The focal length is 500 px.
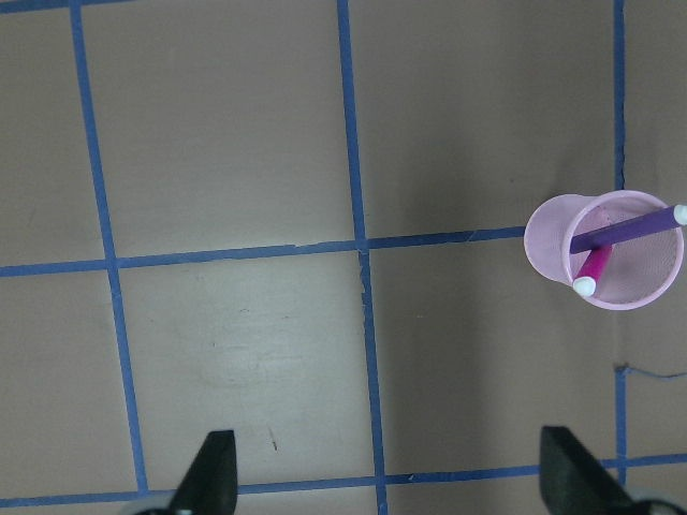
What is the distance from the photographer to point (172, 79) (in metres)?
0.453

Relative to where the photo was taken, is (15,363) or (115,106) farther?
(15,363)

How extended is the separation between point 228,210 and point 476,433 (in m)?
0.326

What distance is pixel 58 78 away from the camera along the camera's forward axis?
1.490ft

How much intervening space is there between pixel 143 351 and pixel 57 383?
94 mm

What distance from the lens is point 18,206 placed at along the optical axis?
18.50 inches

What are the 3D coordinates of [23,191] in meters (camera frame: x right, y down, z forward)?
(-0.305, -0.064, 0.468)

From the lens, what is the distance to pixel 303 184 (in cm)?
46.4

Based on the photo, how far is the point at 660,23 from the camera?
44.2cm

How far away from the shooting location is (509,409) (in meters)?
0.490

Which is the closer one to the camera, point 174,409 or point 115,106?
point 115,106

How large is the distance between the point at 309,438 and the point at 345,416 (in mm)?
42

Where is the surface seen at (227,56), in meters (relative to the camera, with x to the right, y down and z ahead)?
(-0.108, -0.184, 0.450)

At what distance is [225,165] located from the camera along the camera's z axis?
46.3 centimetres

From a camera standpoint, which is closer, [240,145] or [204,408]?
[240,145]

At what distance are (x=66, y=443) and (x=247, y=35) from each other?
0.436 meters

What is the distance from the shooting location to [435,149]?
1.505 ft

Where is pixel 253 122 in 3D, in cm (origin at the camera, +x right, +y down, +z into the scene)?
(-8.5, -12.6, 45.8)

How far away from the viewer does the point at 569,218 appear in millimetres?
383

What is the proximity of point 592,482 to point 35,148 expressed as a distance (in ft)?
1.694

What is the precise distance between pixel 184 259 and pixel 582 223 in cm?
37.4
